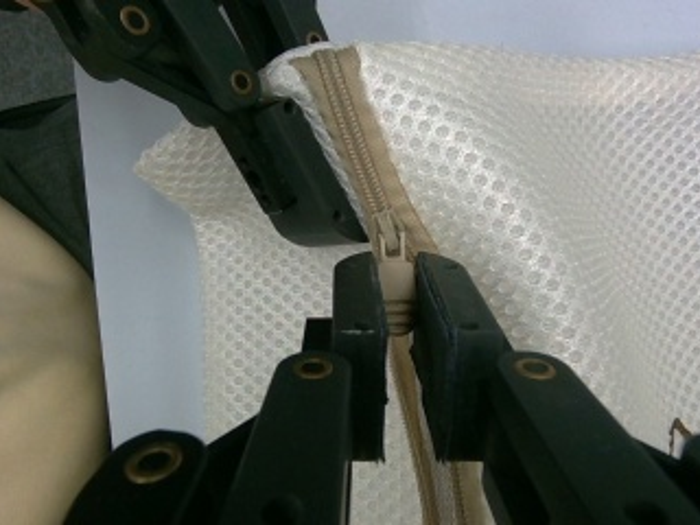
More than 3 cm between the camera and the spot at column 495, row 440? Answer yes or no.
Yes.
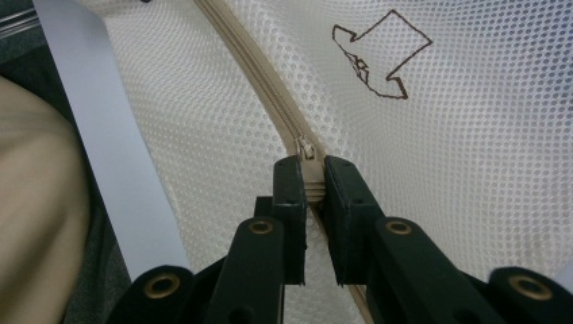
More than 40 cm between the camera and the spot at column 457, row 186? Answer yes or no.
No.
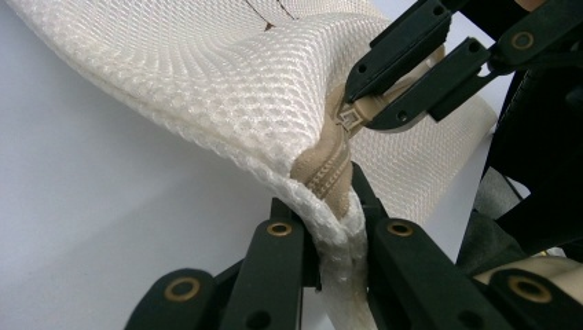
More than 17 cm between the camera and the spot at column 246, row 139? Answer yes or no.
No.
